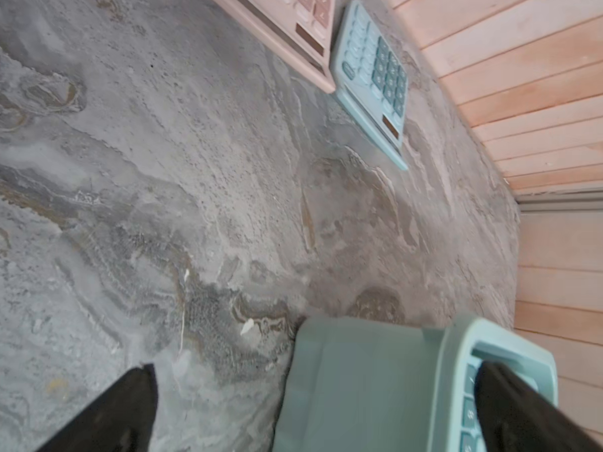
**What translation, sideways and vertical only, points the jaws at the blue calculator? Report lengths in centimeters.**
In the wrist camera view, aligning the jaws with the blue calculator takes a move of 5.4 cm to the right and 2.8 cm up.

**How deep is the blue calculator relative to the fingertips, in the gripper's pointing direction? Report lengths in centimeters.**
The forward offset of the blue calculator from the gripper's fingertips along the approach axis is 28.7 cm.

**Determine whether the teal storage box located at (x=379, y=405) is positioned to the right of the gripper in the frame. Return a boolean.**
true

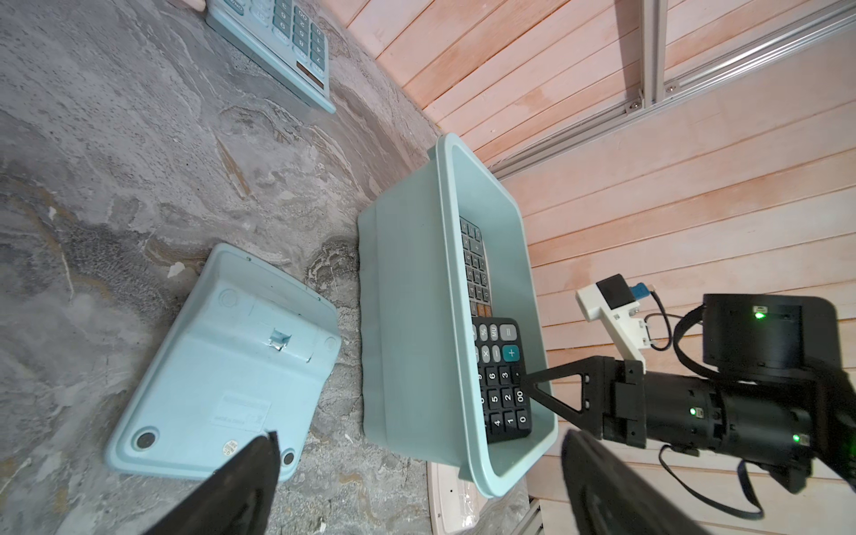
**What translation, sideways and vertical only, points the jaws at the calculator located at (x=269, y=28)? Report lengths in centimeters.**
In the wrist camera view, aligning the jaws with the calculator located at (x=269, y=28) takes a move of 14.5 cm to the left and 15.5 cm up.

**How deep is the calculator located at (x=269, y=28) relative to the fingertips, in the gripper's pointing direction? Report lengths in centimeters.**
The forward offset of the calculator located at (x=269, y=28) from the gripper's fingertips along the approach axis is 29.3 cm.

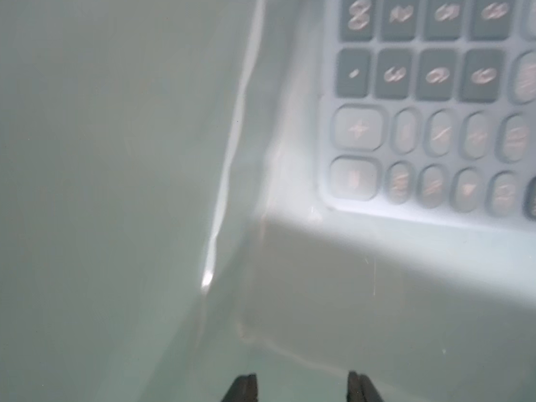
**What translation, sideways and vertical only, points the jaws at the calculator located at (x=446, y=121)? Report lengths in centimeters.**
In the wrist camera view, aligning the jaws with the calculator located at (x=446, y=121) takes a move of 5.7 cm to the right and 5.9 cm up.

**How deep is the calculator located at (x=446, y=121) relative to the fingertips, in the gripper's pointing direction? Report lengths in centimeters.**
The forward offset of the calculator located at (x=446, y=121) from the gripper's fingertips along the approach axis is 7.1 cm.

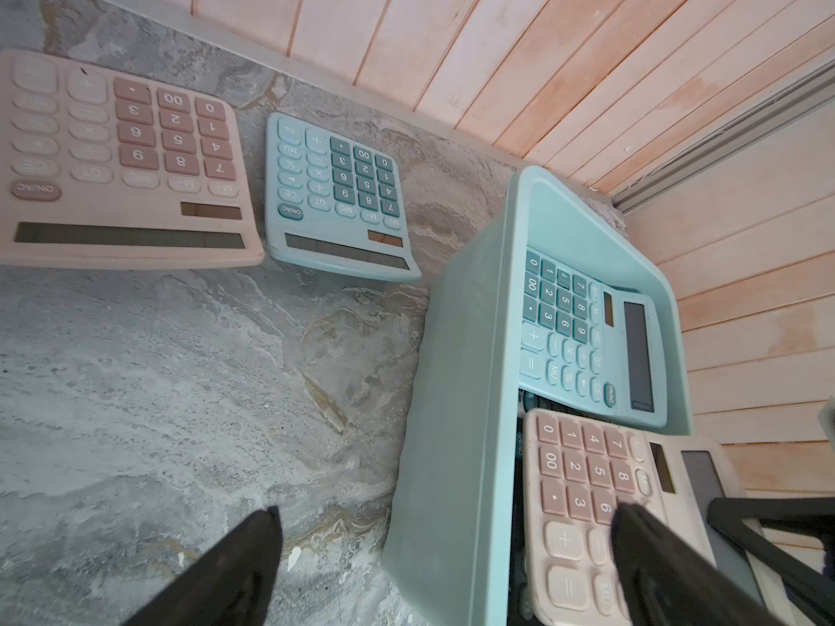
**What translation, sideways and vertical only, points the jaws at the blue calculator located at (x=335, y=212)? Report lengths in centimeters.**
In the wrist camera view, aligning the jaws with the blue calculator located at (x=335, y=212) takes a move of 8.9 cm to the left and 3.3 cm up.

**How deep is the pink calculator located at (x=119, y=175) relative to the fingertips, in the gripper's pointing direction? Report lengths in centimeters.**
The forward offset of the pink calculator located at (x=119, y=175) from the gripper's fingertips along the approach axis is 16.0 cm.

